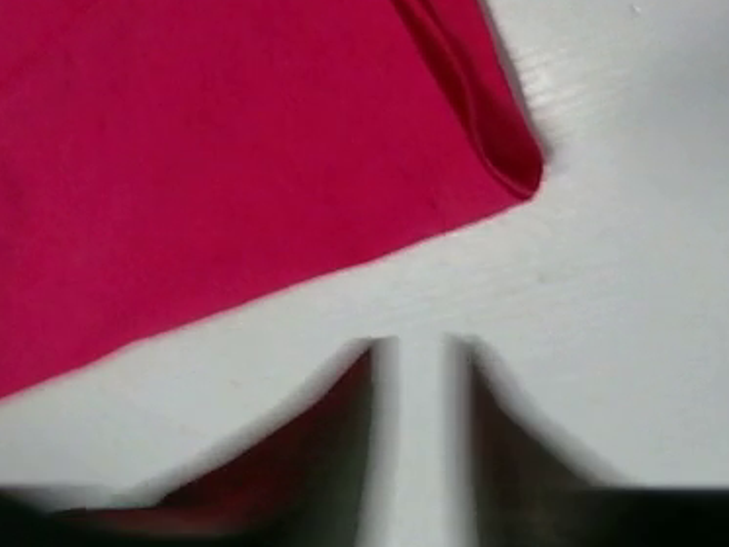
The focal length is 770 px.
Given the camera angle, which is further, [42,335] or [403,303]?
[42,335]

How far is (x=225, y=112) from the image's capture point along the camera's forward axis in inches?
10.09

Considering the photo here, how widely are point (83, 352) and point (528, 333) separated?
0.200 meters

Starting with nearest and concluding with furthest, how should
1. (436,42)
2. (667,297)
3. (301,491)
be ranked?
1. (301,491)
2. (436,42)
3. (667,297)

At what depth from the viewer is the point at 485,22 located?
213 millimetres

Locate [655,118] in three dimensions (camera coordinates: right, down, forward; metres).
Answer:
(0.084, -0.045, 0.213)

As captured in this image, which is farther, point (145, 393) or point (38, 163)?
point (145, 393)

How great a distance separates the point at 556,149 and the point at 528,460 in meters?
0.157

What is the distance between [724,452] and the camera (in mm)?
278

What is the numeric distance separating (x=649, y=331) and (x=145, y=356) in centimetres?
21.3

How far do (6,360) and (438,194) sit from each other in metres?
0.236

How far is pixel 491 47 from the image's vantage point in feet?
0.705

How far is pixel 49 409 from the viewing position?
39.3cm

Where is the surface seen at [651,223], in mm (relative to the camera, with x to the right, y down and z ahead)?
(90, -16, 233)

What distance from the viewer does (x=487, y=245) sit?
0.843 feet

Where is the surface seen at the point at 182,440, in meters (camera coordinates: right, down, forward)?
(-0.085, 0.079, 0.375)

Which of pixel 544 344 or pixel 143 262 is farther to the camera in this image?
pixel 143 262

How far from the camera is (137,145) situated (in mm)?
275

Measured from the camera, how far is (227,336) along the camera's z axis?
322 mm

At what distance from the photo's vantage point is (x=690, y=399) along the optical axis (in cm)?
26.9

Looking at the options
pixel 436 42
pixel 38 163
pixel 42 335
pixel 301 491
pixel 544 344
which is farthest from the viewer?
pixel 42 335

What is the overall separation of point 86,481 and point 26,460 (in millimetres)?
35

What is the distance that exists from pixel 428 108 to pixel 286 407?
0.527 feet
